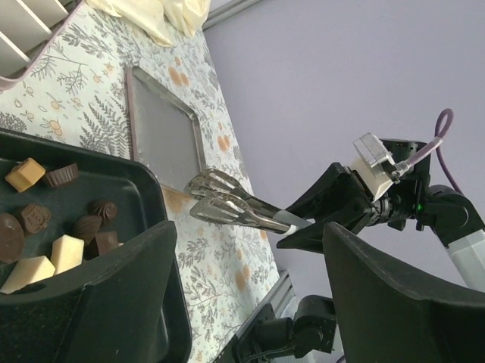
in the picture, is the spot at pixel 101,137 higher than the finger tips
yes
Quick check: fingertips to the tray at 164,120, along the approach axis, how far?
33.5 cm
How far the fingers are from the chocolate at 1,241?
19.4 cm
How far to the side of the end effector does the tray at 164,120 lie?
14.3 cm to the left
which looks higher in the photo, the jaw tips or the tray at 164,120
the tray at 164,120
